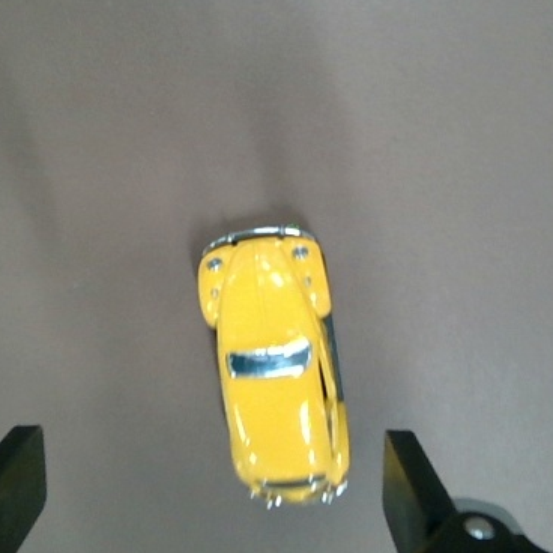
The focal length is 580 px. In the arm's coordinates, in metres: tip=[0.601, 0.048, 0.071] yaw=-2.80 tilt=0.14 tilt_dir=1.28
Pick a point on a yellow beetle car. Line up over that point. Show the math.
Yellow beetle car: at (274, 371)
Spot straight below the gripper: (234, 376)
Error right in the picture: about 0.014 m
Error up in the picture: about 0.003 m
Picture right, in the arm's axes = (cos(yaw), sin(yaw)) = (cos(-2.80), sin(-2.80)) = (-0.942, -0.335)
Picture up, in the arm's axes = (-sin(yaw), cos(yaw)) = (0.335, -0.942)
Move = error right * picture right + error up * picture up = 0.014 * (-0.942, -0.335) + 0.003 * (0.335, -0.942) = (-0.012, -0.008) m
New position = tip + move = (0.601, 0.048) + (-0.012, -0.008) = (0.589, 0.040) m
Distance to move = sqrt((-0.012)^2 + (-0.008)^2) = 0.014 m
Lined up to begin with (within 0.02 m)? 0.014 < 0.02, so yes
